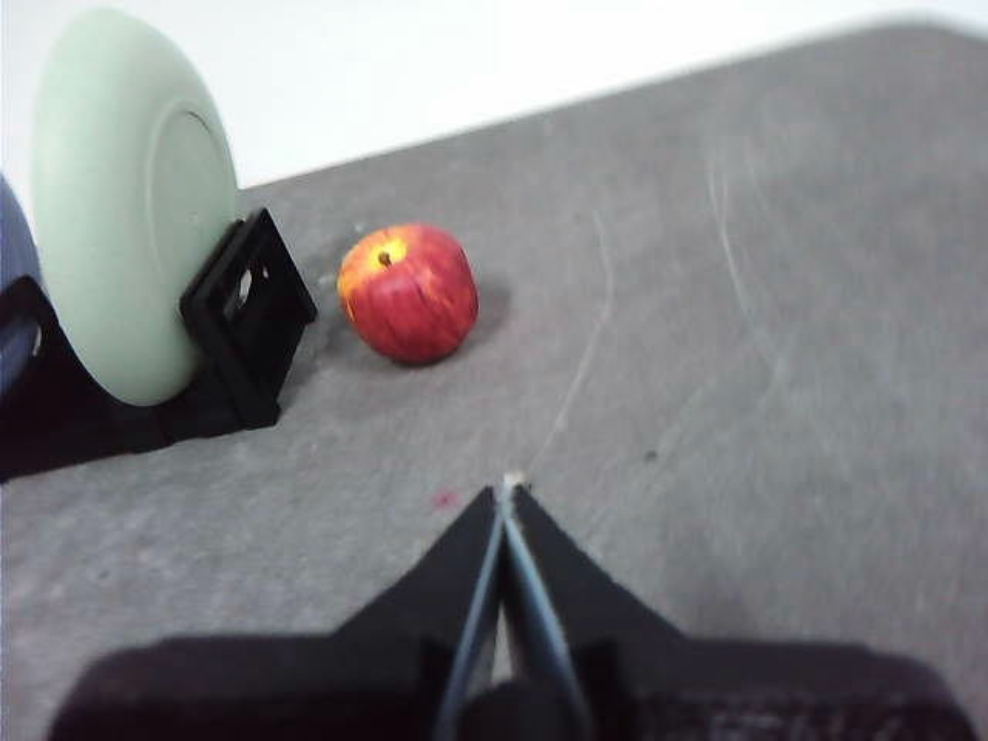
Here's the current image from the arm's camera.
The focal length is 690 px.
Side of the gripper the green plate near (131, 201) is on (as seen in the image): left
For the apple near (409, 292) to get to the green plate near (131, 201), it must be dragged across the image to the left.
